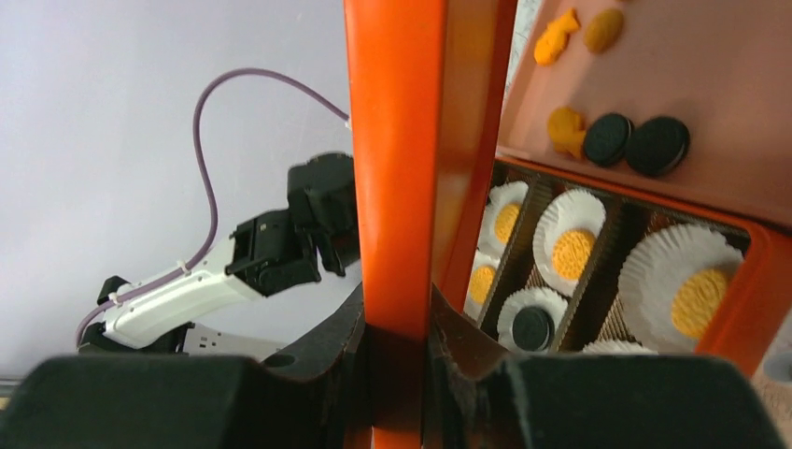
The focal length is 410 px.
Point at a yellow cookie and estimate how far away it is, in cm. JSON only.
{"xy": [702, 292], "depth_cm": 26.9}
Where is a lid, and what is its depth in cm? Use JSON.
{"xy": [694, 65], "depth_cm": 31.1}
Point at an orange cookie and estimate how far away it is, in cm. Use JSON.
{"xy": [603, 30], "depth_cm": 38.9}
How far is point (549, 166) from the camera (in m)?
0.426
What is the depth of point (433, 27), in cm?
6.3
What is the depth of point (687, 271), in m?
0.289
